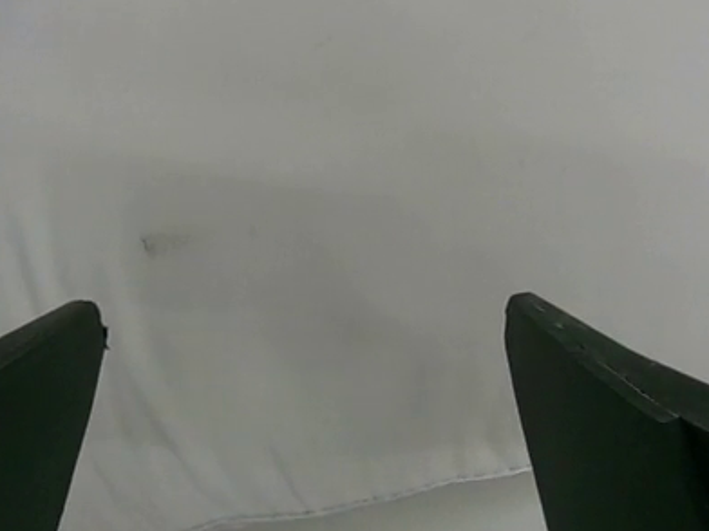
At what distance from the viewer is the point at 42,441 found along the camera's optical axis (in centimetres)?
11.8

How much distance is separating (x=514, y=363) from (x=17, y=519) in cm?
9.4

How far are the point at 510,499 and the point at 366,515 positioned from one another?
0.067 meters

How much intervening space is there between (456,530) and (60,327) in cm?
25.3

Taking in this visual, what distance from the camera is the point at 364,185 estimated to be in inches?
8.56

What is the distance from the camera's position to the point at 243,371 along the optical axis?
22.0 cm

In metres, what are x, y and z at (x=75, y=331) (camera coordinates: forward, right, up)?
(0.132, -0.052, -0.012)

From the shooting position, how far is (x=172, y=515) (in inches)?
9.15

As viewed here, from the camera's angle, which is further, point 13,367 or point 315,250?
point 315,250

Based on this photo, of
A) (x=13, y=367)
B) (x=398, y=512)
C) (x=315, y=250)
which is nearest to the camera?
(x=13, y=367)

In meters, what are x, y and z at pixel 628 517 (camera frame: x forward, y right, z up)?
(0.094, 0.035, -0.032)

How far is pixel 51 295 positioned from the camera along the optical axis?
0.690 ft

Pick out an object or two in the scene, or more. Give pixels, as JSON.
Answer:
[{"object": "pillowcase", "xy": [288, 143]}, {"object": "pillow", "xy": [469, 107]}]

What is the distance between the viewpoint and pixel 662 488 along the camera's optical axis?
8.3 cm

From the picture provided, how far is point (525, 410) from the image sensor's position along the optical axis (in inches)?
5.53

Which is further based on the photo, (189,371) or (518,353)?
(189,371)

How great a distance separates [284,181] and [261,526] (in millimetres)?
200

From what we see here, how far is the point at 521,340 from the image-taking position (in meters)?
0.142
